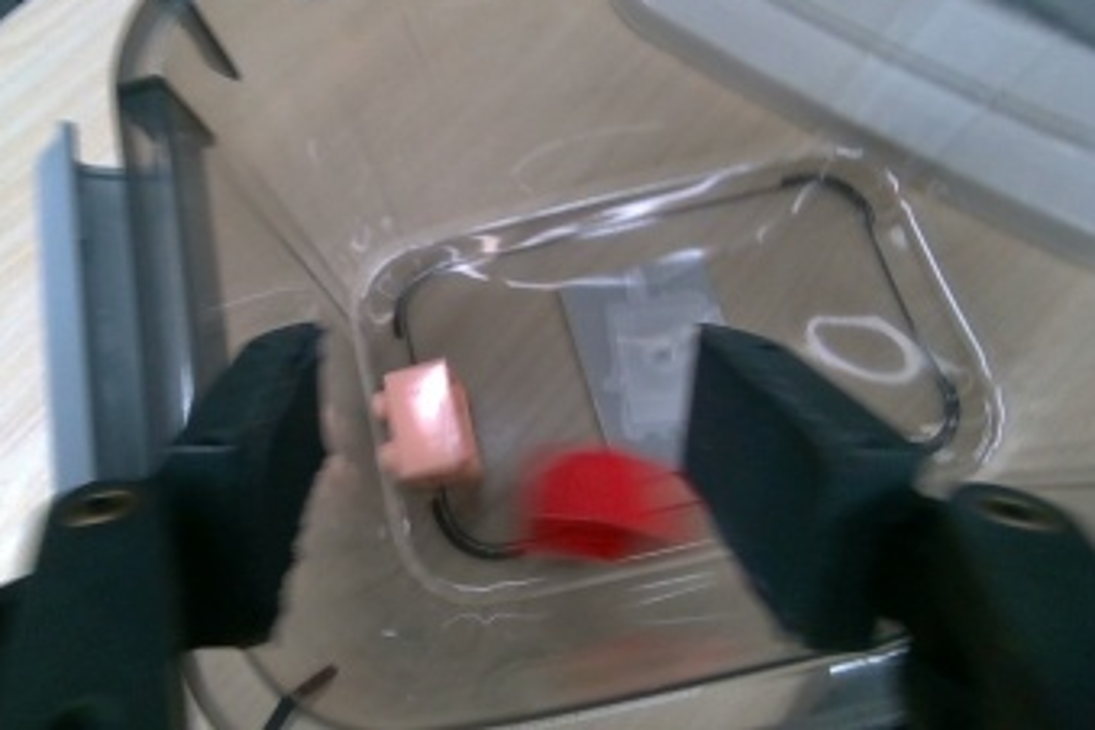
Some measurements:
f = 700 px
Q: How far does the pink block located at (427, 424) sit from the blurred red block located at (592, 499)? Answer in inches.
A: The distance is about 2.3 in.
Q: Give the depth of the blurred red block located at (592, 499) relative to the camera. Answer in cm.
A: 21.7 cm from the camera.
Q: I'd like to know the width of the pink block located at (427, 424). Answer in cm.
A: I'd estimate 2.6 cm.
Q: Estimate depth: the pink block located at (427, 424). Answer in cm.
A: Roughly 20.4 cm from the viewpoint.
